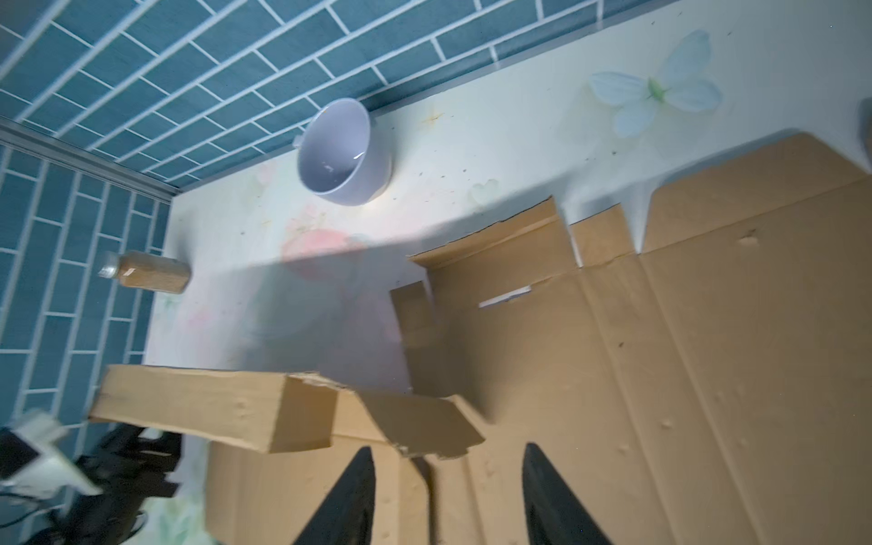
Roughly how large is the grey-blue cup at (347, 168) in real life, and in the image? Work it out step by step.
Real size ≈ 12.8 cm
Opposite edges: (316, 116), (368, 201)
Size in pixels = √((368 − 316)² + (201 − 116)²) = 100 px
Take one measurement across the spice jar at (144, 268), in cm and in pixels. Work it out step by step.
Real size ≈ 5.7 cm
Opposite edges: (141, 287), (148, 254)
Size in pixels = √((148 − 141)² + (287 − 254)²) = 34 px
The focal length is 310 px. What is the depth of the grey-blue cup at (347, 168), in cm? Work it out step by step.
Distance from the camera = focal length × real size / size in pixels = 310 × 12.8 / 100 = 39.7 cm
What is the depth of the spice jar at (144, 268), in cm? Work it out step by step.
Distance from the camera = focal length × real size / size in pixels = 310 × 5.7 / 34 = 52.0 cm
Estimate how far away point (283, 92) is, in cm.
46.9
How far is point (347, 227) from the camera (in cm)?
44.9
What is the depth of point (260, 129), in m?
0.547
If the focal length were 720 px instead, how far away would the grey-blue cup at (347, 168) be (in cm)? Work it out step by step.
Distance from the camera = focal length × real size / size in pixels = 720 × 12.8 / 100 = 92.2 cm
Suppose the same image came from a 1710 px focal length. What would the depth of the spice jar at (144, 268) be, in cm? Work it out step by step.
Distance from the camera = focal length × real size / size in pixels = 1710 × 5.7 / 34 = 286.7 cm
